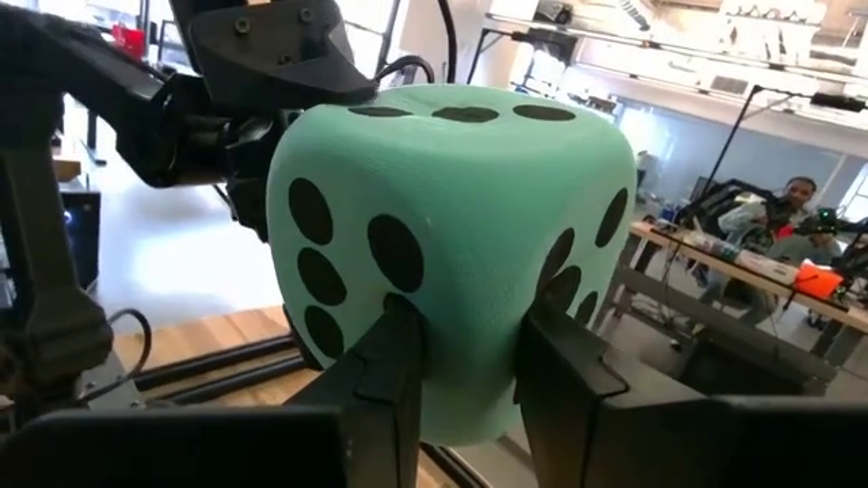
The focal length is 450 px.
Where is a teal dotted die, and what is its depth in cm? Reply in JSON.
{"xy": [450, 187], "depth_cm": 8.8}
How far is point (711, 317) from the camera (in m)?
2.242
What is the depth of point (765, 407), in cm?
3.6
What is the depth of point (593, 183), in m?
0.103
